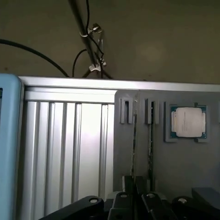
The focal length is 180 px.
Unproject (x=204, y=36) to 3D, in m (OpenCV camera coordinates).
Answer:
(0.624, -0.490, 1.162)

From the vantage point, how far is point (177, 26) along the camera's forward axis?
1168 mm

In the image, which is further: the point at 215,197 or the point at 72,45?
the point at 72,45

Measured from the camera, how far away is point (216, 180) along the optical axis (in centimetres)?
25.8

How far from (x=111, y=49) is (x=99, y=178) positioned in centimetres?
101.1

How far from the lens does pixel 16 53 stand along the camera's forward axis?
115.9 cm

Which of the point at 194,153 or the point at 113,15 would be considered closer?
the point at 194,153

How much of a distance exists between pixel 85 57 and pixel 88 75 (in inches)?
13.80

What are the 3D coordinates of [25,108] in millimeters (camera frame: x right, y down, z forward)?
(-126, -2, 274)

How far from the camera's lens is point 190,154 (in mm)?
260

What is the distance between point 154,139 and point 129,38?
1.033 m

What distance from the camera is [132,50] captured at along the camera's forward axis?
1.154 metres

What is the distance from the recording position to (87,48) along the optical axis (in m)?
0.542

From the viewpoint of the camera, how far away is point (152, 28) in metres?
1.167

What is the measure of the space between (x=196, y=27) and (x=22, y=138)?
4.211 feet

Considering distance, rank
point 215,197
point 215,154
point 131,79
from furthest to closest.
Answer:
point 131,79, point 215,154, point 215,197

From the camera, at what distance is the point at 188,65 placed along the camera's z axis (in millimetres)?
1145
